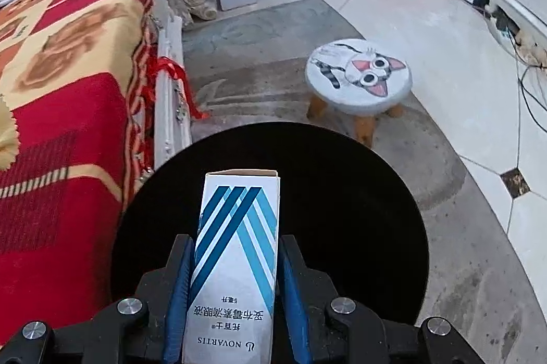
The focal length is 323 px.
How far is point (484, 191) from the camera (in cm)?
61.8
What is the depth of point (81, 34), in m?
0.410
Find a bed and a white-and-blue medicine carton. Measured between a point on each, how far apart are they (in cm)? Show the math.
Bed: pixel (44, 105), depth ~ 31.4 cm
White-and-blue medicine carton: pixel (234, 262), depth ~ 10.3 cm
Gap across the image ~ 23.0 cm
Depth gap = 31.4 - 10.3 = 21.1 cm
Total distance = sqrt(gap across the image**2 + depth gap**2) = sqrt(23.0**2 + 21.1**2) = 31.2 cm
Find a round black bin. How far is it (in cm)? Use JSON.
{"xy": [330, 189], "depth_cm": 23.4}
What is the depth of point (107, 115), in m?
0.288
